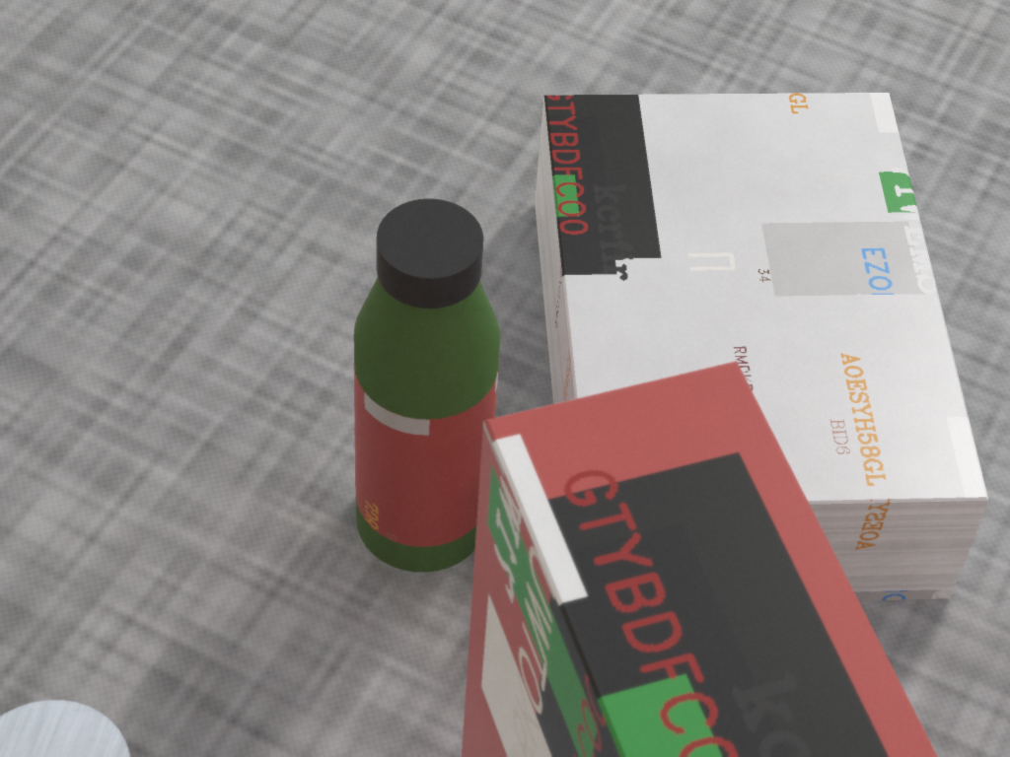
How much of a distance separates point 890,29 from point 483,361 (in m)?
0.323

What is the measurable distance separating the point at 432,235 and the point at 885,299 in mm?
176

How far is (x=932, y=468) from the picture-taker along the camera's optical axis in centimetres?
65.2

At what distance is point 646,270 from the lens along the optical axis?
0.697 meters

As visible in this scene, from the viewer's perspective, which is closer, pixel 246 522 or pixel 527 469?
pixel 527 469

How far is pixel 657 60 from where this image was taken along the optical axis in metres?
0.843

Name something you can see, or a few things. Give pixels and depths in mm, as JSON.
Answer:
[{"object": "box", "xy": [774, 291], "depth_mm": 694}]

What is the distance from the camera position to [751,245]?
0.706m

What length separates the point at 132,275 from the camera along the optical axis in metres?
0.760

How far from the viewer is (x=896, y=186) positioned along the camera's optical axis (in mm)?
726

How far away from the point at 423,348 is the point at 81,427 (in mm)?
166

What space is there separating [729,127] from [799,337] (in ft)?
0.313

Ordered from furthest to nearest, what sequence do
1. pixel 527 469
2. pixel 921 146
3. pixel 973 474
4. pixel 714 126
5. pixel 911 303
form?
pixel 921 146 > pixel 714 126 > pixel 911 303 > pixel 973 474 > pixel 527 469

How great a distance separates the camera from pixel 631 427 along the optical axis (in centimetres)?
46.0

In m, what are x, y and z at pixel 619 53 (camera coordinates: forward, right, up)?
(0.844, 0.046, 0.129)

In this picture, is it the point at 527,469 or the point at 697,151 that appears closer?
the point at 527,469

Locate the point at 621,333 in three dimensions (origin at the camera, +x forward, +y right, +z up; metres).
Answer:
(0.680, 0.037, 0.014)

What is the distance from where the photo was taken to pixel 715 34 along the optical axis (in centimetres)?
85.4
